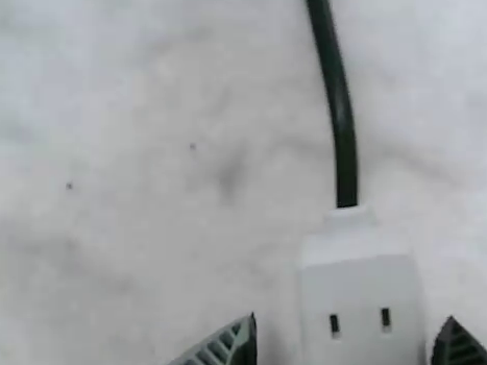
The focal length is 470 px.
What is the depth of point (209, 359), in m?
0.11
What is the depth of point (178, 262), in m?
0.13
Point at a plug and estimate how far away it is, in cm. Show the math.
Pixel: (362, 313)
Edges: (302, 322), (422, 312)
Apparent span = sqrt((422 - 302)^2 + (322 - 312)^2) = 120 px
Actual span: about 2.9 cm
Distance = focal length * actual span / apparent span = 470 * 2.9 / 120 = 11.4 cm
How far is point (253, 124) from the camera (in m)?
0.11
